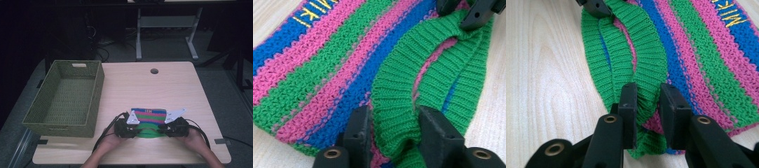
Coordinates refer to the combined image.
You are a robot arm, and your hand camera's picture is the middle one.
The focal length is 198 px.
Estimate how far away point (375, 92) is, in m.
0.103
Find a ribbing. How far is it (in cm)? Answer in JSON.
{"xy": [395, 109], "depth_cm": 9.8}
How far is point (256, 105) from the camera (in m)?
0.094
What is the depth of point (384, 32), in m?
0.127
